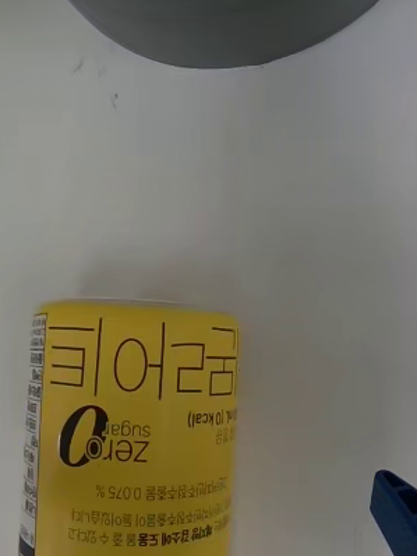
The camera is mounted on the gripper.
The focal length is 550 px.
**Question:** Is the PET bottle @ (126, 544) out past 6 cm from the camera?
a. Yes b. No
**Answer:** a.

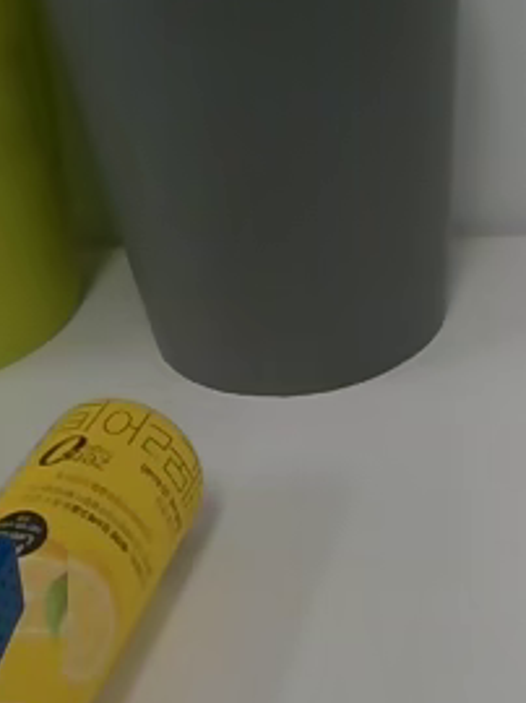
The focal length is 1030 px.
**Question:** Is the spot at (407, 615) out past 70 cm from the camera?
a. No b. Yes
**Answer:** a.

